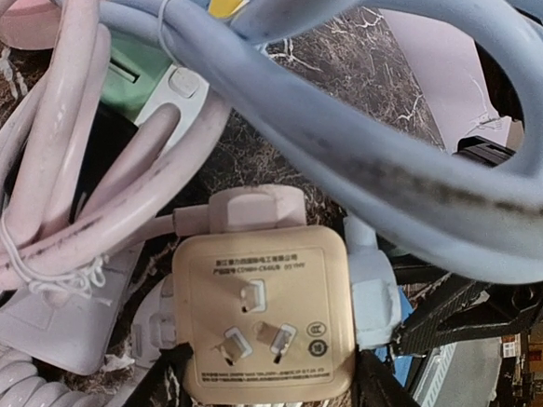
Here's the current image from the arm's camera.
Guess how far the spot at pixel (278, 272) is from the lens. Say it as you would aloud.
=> Nine centimetres.
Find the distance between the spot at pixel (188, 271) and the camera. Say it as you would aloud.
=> Ten centimetres.
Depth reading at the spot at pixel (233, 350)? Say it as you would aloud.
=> Nine centimetres.
